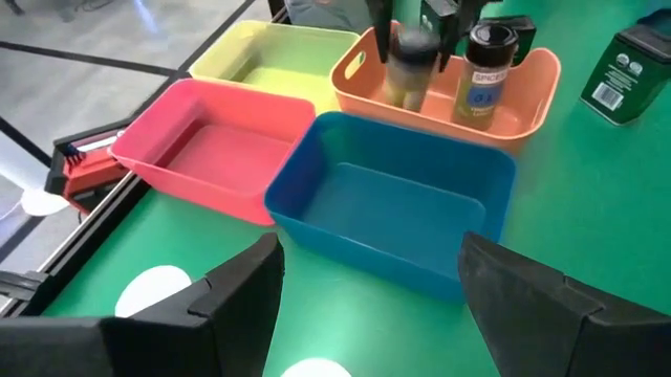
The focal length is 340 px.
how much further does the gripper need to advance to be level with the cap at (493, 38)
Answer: around 0.244 metres
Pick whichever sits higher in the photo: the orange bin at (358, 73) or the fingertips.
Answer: the orange bin at (358, 73)
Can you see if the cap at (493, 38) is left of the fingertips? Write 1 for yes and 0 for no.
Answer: 0
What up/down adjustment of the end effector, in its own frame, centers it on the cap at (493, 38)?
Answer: up 0.082 metres
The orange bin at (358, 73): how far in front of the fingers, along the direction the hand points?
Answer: around 0.326 metres
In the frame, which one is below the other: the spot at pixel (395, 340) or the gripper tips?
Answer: the spot at pixel (395, 340)
